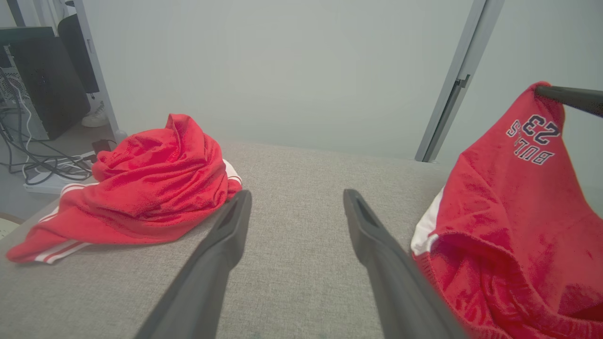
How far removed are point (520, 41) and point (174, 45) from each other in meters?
0.85

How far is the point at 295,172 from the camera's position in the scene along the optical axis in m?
0.34

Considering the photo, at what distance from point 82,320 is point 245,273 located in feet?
0.38

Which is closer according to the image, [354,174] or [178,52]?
[354,174]

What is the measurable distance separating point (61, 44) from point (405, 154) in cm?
168.6

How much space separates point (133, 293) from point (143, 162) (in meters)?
0.12

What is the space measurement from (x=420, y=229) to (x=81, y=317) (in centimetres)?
30.0

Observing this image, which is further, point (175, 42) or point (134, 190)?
point (175, 42)

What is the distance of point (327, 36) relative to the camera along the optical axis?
1.833 feet

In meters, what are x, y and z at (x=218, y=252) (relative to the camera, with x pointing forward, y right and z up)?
(0.073, -0.026, -0.027)

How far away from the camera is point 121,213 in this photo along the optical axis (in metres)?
0.20

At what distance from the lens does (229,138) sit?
0.70 m

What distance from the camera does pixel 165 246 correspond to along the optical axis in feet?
0.69

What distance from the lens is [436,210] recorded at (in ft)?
0.85

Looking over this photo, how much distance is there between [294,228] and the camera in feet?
0.79

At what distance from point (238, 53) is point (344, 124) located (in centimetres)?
33.4

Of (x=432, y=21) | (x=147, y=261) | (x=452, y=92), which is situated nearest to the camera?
(x=147, y=261)

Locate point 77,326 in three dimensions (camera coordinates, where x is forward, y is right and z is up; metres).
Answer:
(0.153, -0.156, -0.114)

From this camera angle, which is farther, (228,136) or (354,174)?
(228,136)

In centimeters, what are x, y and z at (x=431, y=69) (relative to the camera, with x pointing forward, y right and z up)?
(58.5, 33.0, 24.0)

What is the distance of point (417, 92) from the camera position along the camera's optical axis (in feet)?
2.01

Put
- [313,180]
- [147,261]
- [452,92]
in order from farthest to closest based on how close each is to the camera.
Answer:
[452,92]
[313,180]
[147,261]

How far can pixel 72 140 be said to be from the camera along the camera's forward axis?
1.13 m
